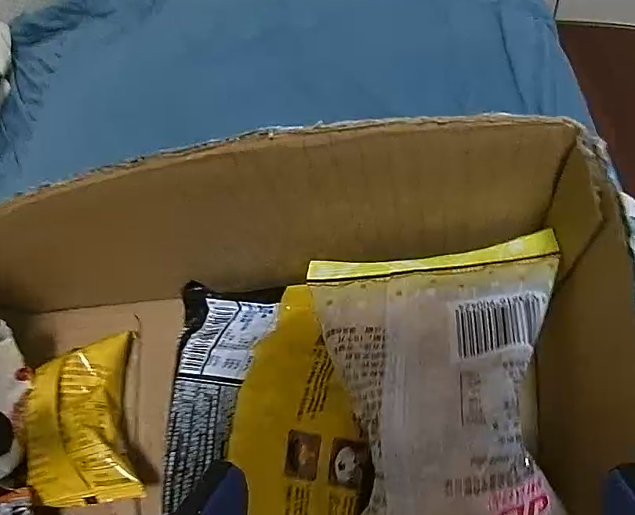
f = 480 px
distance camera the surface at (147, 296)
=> 23.8 cm
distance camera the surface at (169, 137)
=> 82.8 cm
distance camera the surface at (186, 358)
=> 20.8 cm
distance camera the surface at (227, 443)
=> 17.9 cm
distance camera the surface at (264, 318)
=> 21.0 cm
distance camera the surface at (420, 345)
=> 14.3 cm
